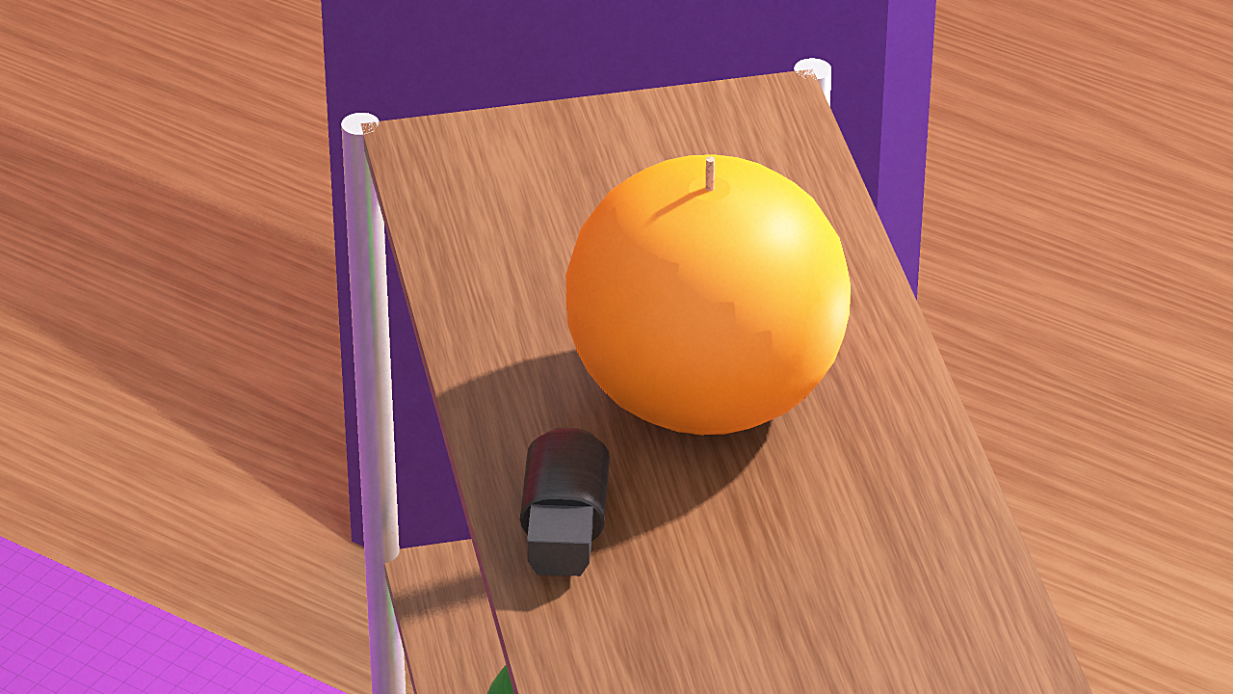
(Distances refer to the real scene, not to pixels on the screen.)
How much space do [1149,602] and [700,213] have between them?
2.255m

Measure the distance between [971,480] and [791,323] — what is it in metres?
0.074

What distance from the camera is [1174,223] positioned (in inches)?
144.77

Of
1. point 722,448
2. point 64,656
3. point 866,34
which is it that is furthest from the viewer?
point 866,34

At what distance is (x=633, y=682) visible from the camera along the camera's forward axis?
1013 mm

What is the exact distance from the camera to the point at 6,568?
1885mm

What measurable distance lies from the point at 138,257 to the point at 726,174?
8.567ft

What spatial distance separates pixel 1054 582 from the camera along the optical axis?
3.270 meters

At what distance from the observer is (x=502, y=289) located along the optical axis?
3.765ft

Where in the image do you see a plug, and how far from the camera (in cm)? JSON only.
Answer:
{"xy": [564, 499], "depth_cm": 104.5}

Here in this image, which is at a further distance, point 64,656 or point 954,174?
point 954,174

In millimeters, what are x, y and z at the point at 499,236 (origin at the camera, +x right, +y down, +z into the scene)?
(-36, -34, 1168)

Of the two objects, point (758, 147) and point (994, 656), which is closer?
point (994, 656)

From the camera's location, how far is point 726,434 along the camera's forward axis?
1.094 meters

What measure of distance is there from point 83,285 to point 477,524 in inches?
101.54

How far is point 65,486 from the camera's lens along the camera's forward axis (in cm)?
336.9

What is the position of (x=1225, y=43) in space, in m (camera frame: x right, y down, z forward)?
(0.633, -0.315, 3.920)

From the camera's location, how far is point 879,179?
2.737 metres
